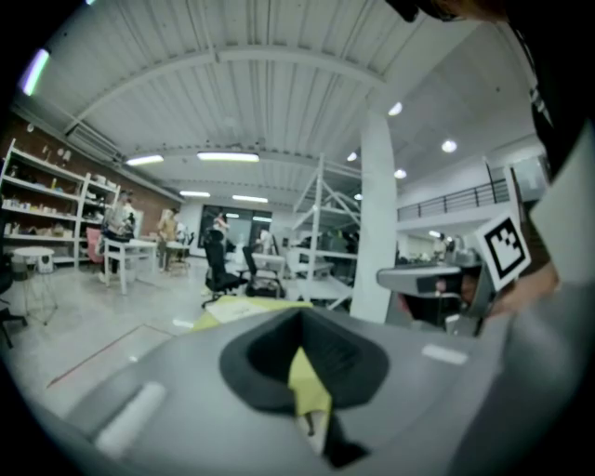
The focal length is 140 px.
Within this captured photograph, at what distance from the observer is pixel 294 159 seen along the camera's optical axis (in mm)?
2569

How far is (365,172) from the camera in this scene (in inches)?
48.14

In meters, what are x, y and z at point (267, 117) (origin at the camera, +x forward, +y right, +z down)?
(1.671, -0.479, -1.824)

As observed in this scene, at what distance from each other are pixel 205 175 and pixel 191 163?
751 millimetres

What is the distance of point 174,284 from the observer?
7.013 feet

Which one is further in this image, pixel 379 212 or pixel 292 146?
pixel 292 146

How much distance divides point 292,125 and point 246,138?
921 millimetres

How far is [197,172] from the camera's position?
135.25 inches

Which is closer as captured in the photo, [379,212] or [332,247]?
[379,212]

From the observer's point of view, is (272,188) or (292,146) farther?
(272,188)

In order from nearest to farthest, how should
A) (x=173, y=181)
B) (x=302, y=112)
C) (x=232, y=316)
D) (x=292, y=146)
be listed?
(x=232, y=316) → (x=302, y=112) → (x=292, y=146) → (x=173, y=181)

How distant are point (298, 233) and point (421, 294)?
18.627 ft

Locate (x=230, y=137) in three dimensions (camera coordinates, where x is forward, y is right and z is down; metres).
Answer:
(2.080, -1.274, -1.886)

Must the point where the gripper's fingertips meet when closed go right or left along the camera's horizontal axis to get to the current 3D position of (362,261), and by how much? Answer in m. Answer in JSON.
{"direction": "right", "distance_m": 0.551}

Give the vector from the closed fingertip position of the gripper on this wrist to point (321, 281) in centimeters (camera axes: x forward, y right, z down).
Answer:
(168.0, 28.1, 50.2)

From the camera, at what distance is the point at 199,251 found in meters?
4.995

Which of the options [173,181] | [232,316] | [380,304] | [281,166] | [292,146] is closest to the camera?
[232,316]

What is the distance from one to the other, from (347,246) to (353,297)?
51.5 centimetres

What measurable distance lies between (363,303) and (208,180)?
5.323 meters

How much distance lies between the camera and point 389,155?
3.675 ft

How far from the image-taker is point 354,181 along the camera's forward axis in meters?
1.478

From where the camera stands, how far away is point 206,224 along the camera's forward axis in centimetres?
490.1

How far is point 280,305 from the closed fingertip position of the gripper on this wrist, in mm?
831

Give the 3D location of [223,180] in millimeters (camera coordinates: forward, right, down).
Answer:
(4060, -2482, -1922)

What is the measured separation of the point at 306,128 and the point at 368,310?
253.5 centimetres

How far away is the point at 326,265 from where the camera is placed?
1.841 meters

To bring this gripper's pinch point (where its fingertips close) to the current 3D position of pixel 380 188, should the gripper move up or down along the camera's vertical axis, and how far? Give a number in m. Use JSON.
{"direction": "up", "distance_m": 0.503}
